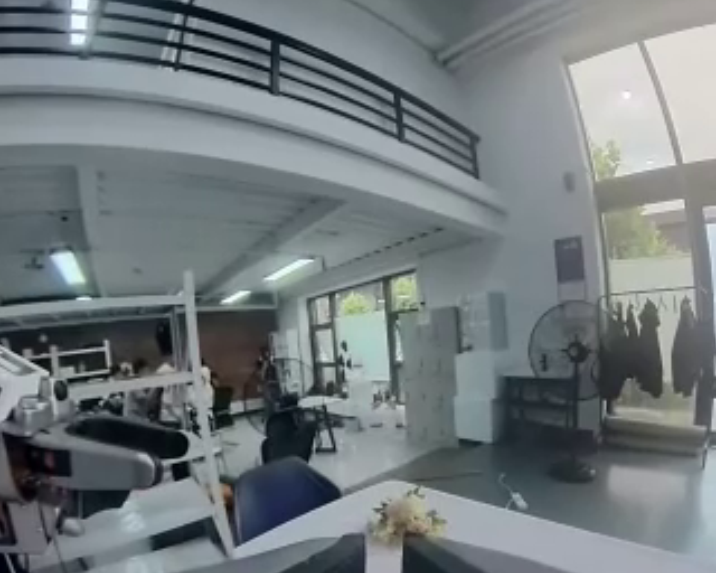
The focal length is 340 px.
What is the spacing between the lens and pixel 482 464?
110.29 inches

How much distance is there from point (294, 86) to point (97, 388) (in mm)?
2567

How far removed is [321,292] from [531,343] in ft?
11.67

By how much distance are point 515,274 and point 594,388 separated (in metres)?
1.56

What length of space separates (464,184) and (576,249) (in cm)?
137.1

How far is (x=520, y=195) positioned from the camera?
378.7 centimetres

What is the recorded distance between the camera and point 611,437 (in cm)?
271.2

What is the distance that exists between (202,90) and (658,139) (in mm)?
4143

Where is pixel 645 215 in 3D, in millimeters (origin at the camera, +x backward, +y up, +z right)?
(-2908, 895, 2948)

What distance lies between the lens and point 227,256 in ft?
15.17

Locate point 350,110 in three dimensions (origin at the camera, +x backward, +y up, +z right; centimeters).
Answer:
(-304.0, 160.6, -8.2)

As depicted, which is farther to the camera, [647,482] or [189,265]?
[189,265]

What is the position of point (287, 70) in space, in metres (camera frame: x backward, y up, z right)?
(-2.643, 1.778, -0.576)

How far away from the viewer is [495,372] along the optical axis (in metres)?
3.43

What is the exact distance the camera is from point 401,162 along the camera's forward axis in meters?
2.82

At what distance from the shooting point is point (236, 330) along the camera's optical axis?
5.54m

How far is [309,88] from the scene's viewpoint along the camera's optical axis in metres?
2.78

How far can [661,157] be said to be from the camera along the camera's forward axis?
2801 mm

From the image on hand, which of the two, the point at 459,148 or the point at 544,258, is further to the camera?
the point at 459,148

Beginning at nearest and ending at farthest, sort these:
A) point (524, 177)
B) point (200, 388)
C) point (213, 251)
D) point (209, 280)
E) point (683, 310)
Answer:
point (200, 388), point (683, 310), point (524, 177), point (213, 251), point (209, 280)

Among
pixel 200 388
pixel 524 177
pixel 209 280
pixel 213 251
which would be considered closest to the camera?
pixel 200 388

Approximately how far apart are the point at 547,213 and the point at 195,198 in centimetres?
357.1
